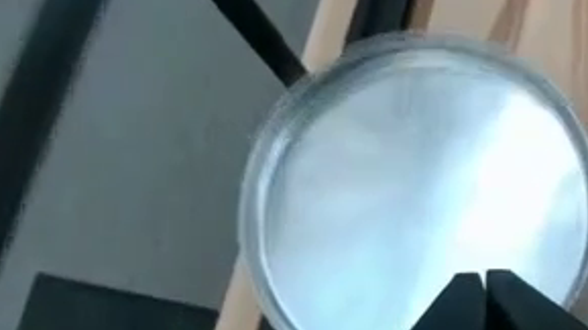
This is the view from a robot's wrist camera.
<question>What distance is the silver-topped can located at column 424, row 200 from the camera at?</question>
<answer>106 millimetres</answer>
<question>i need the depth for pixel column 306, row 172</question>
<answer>111 millimetres</answer>
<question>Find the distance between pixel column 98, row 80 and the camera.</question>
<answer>1367 millimetres</answer>
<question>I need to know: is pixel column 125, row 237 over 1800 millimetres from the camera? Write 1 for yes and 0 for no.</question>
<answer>0</answer>
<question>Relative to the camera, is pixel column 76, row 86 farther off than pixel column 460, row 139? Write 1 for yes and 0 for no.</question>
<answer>1</answer>
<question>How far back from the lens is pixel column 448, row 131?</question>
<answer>109 millimetres</answer>
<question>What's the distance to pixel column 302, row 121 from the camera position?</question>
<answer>114 millimetres</answer>
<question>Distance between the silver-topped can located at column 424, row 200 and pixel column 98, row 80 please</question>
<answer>1329 millimetres</answer>
